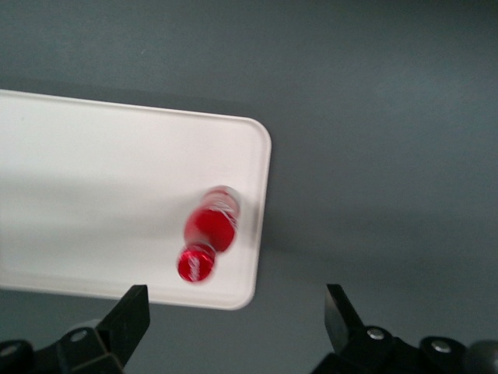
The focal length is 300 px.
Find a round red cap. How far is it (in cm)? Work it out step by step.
Pixel: (196, 260)
Endpoints: (196, 243), (196, 281)
Size in the image = 281 - 243 = 38 px
Actual size ~ 3.1 cm
Depth = focal length * actual size / size in the image = 300 * 3.1 / 38 = 24.5 cm
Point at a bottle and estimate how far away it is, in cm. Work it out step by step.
Pixel: (210, 230)
Endpoints: (187, 219), (227, 247)
Size in the image = sqrt((227 - 187)**2 + (247 - 219)**2) = 49 px
Actual size ~ 4.9 cm
Depth = focal length * actual size / size in the image = 300 * 4.9 / 49 = 30.0 cm
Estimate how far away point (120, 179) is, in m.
0.395
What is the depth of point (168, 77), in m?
0.372
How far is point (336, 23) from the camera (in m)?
0.362
